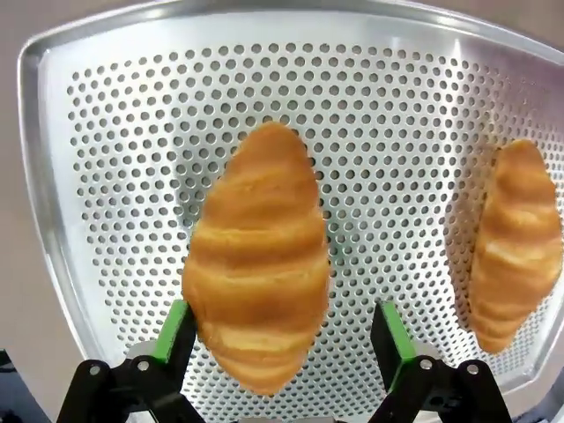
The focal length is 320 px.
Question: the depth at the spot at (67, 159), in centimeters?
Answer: 14.4

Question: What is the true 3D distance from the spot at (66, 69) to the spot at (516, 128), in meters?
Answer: 0.263

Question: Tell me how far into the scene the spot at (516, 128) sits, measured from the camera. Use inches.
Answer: 6.1

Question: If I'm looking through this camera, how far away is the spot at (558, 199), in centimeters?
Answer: 17.5

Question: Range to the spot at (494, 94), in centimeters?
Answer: 15.0

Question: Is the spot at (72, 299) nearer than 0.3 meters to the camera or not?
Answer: Yep

